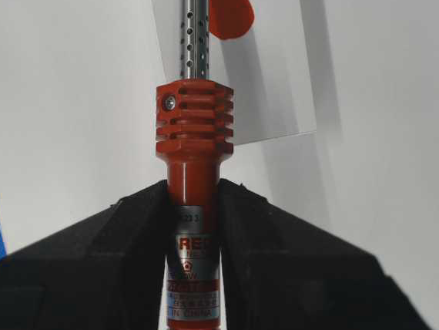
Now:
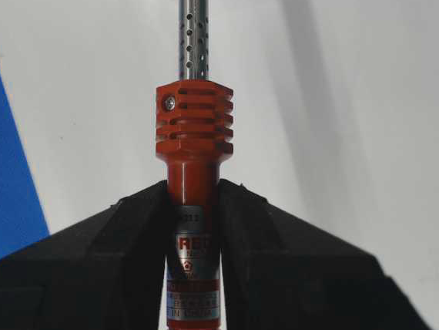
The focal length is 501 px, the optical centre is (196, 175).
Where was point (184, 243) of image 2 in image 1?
moved
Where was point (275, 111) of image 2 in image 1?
hidden
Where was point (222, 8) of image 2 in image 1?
[240, 165]
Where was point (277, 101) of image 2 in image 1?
hidden
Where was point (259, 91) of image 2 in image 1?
hidden
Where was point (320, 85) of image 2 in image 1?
hidden
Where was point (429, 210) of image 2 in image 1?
out of view
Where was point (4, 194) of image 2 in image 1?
out of view
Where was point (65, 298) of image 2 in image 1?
on the gripper
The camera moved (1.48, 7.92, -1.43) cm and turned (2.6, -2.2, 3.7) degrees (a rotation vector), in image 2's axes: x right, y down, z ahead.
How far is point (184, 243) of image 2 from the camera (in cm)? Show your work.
Match in image 1: it moved, so can't triangulate
Depth by eye ≈ 14.4 cm
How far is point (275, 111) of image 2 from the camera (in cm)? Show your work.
Match in image 1: hidden, so can't triangulate
Depth by eye ≈ 23.1 cm
